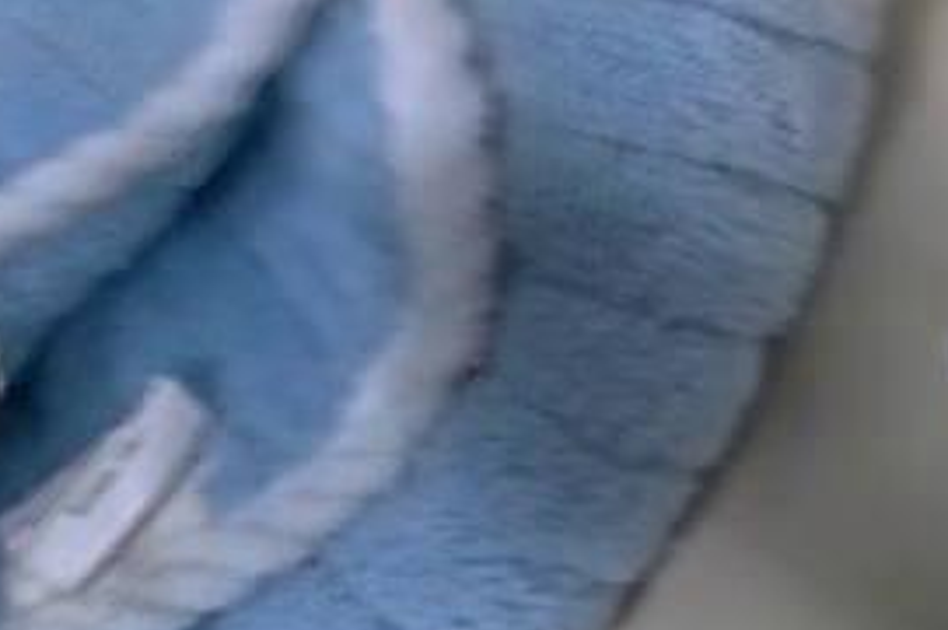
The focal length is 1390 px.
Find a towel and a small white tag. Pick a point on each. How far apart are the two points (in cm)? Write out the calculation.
Towel: pixel (372, 138), depth: about 12.7 cm
Small white tag: pixel (82, 516), depth: about 13.5 cm
Difference across the image: about 4.6 cm
Depth difference = 13.5 - 12.7 = 0.8 cm
Straight-line distance = sqrt(difference across the image^2 + depth difference^2) = sqrt(4.6^2 + 0.8^2) = 4.7 cm
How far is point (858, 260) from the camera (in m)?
0.111
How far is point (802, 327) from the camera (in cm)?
11.2
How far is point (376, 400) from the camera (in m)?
0.124
